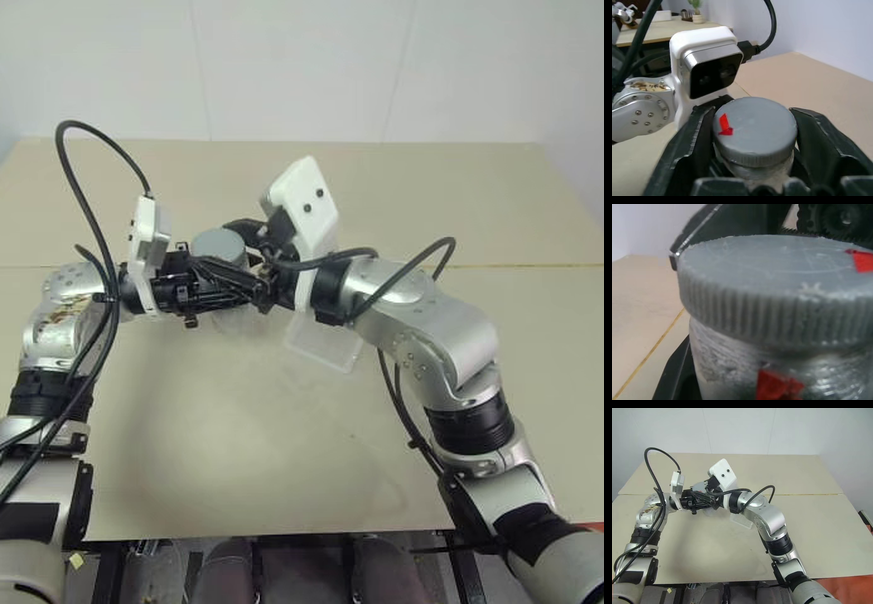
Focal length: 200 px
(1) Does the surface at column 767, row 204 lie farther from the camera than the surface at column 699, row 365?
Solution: yes
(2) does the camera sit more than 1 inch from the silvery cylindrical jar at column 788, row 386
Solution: yes
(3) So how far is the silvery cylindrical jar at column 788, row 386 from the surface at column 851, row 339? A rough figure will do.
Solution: The silvery cylindrical jar at column 788, row 386 and the surface at column 851, row 339 sit about 1 inch from each other.
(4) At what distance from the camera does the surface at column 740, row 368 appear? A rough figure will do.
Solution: From the viewpoint of this photo, the surface at column 740, row 368 is 2 inches away.
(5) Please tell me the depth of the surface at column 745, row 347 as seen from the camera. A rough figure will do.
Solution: The surface at column 745, row 347 sits 2 inches from the camera.
